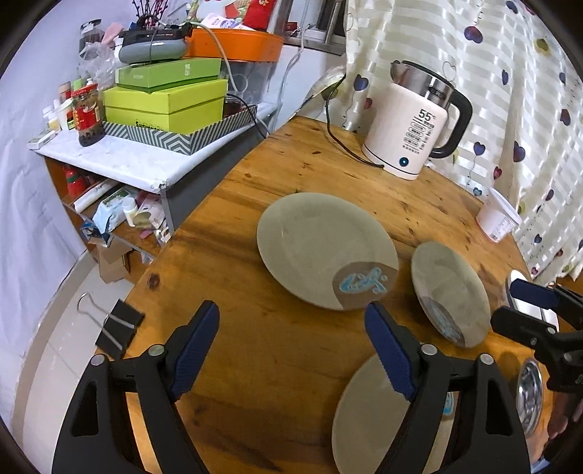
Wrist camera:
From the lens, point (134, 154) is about 29.4 cm away.
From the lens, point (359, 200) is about 31.2 cm away.
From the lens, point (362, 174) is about 37.0 cm away.
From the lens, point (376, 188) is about 35.0 cm away.
